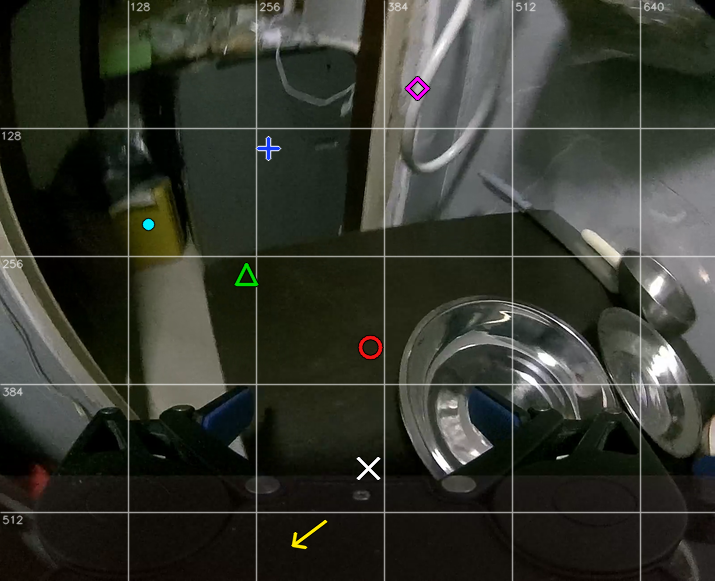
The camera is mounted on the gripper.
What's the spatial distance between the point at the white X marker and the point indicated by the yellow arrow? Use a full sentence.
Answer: A string stretched from the point at the white X marker to the point indicated by the yellow arrow would measure 139 millimetres.
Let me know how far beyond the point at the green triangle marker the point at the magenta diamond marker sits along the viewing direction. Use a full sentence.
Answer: Relative to the camera, the point at the magenta diamond marker is deeper than the point at the green triangle marker by 70 millimetres.
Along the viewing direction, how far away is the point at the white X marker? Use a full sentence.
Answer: The range from the camera to the point at the white X marker is 170 millimetres.
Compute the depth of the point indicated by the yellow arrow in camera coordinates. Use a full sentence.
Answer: Looking through the camera, the point indicated by the yellow arrow is about 42 millimetres away.
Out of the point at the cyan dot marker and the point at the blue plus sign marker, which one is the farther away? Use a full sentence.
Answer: Comparing the point at the cyan dot marker with the point at the blue plus sign marker, the object at greater depth is the point at the cyan dot marker.
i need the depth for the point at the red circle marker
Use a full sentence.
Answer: The point at the red circle marker has a depth from the camera of 231 millimetres.
